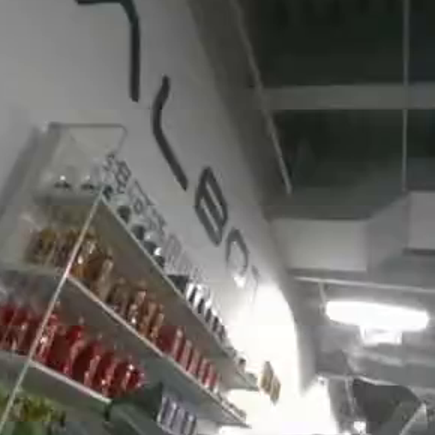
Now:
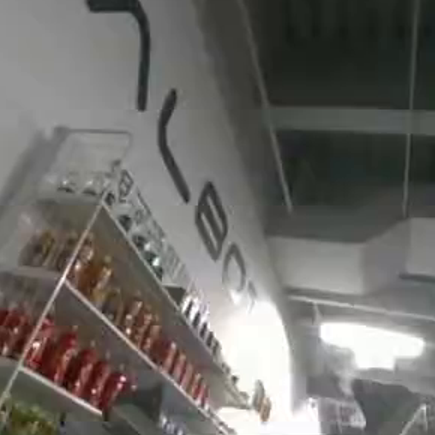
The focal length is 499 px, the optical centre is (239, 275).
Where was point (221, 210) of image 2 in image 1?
[220, 195]
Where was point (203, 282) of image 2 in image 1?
[206, 268]
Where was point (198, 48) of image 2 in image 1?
[188, 34]
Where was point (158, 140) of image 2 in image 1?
[153, 129]
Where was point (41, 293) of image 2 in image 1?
[45, 289]
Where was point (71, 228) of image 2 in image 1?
[71, 223]
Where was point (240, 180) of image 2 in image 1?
[238, 164]
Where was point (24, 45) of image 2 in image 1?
[13, 43]
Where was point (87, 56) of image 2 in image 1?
[77, 49]
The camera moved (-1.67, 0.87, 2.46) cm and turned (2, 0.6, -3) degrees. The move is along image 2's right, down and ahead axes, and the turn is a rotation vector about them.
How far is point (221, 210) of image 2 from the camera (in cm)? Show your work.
Same point in image 1: (220, 195)
Lens distortion: small
With the camera's turn undone = (220, 195) rotated by (-2, -0.6, 3) degrees = (219, 212)
Disparity in x = 219 - 221 = -2 px, too small to triangulate
Depth ~ 397.8 cm
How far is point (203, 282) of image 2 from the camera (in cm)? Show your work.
Same point in image 1: (206, 268)
Lens distortion: small
With the camera's turn undone = (206, 268) rotated by (-2, -0.6, 3) degrees = (201, 284)
Disparity in x = 201 - 203 = -2 px, too small to triangulate
Depth ~ 381.1 cm
